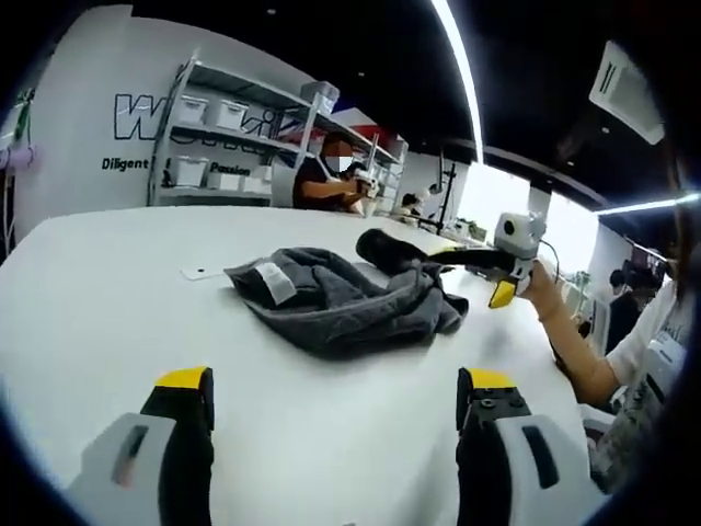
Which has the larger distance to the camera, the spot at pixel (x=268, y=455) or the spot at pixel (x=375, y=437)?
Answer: the spot at pixel (x=375, y=437)
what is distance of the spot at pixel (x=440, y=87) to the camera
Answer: approximately 2380 millimeters
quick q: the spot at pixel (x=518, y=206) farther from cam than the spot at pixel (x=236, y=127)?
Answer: yep
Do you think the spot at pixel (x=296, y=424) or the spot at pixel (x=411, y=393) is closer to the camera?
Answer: the spot at pixel (x=296, y=424)
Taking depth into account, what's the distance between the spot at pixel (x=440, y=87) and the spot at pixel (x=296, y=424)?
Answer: approximately 3809 millimeters
